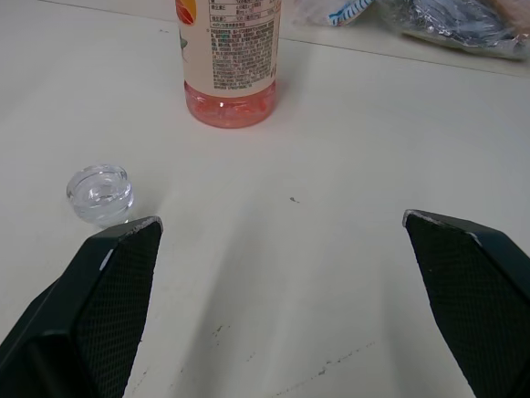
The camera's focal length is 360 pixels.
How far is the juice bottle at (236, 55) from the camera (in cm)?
21.6
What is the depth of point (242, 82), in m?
0.21
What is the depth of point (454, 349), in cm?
8.0
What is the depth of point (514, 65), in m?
0.30
